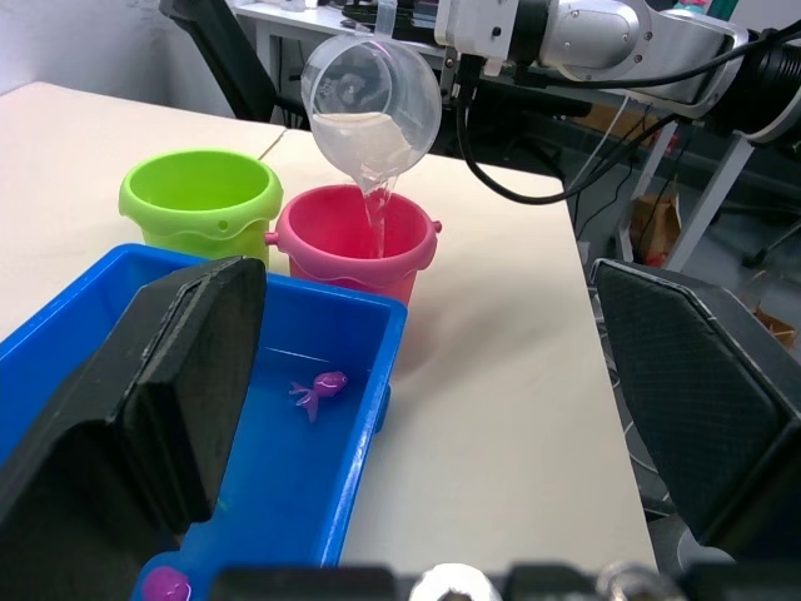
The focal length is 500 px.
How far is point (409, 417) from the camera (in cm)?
30.9
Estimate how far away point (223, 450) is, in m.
0.073
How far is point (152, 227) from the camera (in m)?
0.319
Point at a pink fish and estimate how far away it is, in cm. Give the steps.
Pixel: (329, 382)
Opposite edges: (299, 406), (328, 372)
Apparent size = sqrt((328 - 299)^2 + (406 - 372)^2) = 45 px
Actual size ≈ 2.6 cm
Distance from the camera = focal length * actual size / apparent size = 500 * 2.6 / 45 = 28.9 cm
